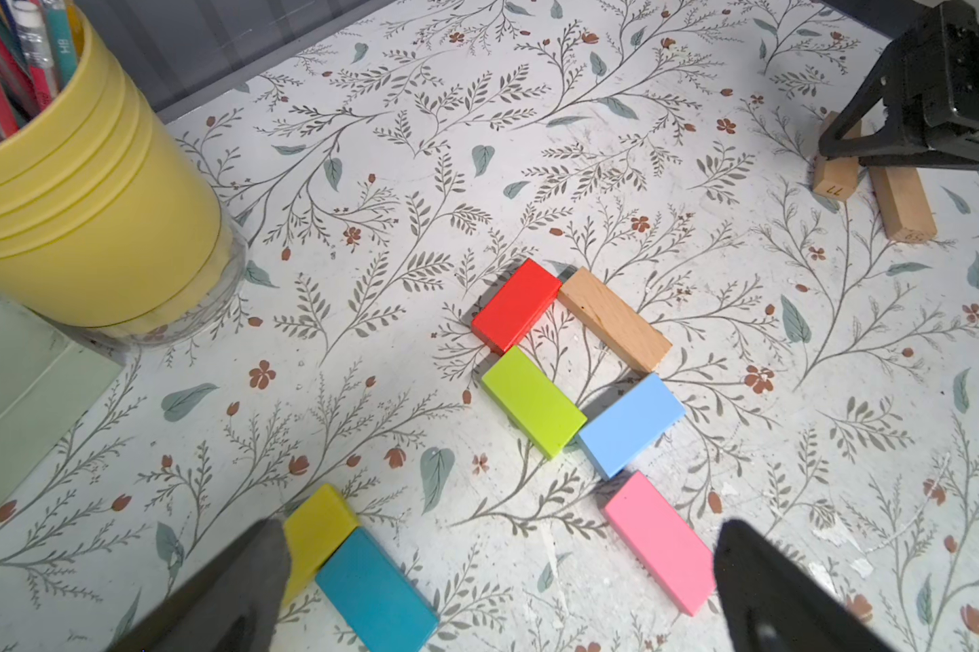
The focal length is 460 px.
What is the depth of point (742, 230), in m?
0.342
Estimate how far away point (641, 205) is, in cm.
35.2
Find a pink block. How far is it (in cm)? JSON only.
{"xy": [641, 513], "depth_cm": 24.3}
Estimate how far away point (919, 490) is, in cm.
26.2
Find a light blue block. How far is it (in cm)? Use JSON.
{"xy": [645, 412], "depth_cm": 26.6}
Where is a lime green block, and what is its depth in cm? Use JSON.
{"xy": [546, 414], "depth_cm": 26.6}
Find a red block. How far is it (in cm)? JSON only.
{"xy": [528, 293], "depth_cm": 29.9}
